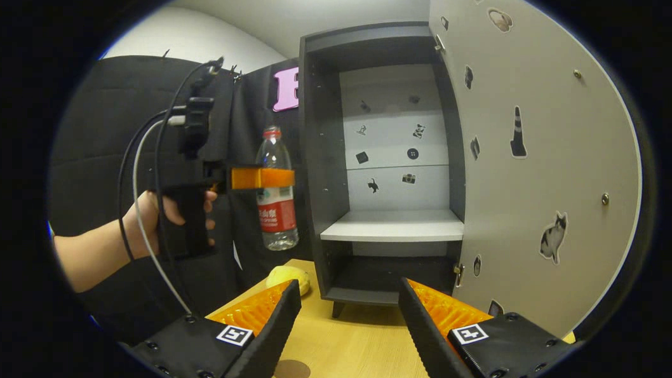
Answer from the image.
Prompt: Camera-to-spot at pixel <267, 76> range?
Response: about 0.98 m

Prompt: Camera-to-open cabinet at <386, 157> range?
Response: about 0.68 m

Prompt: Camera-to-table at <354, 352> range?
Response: about 0.34 m

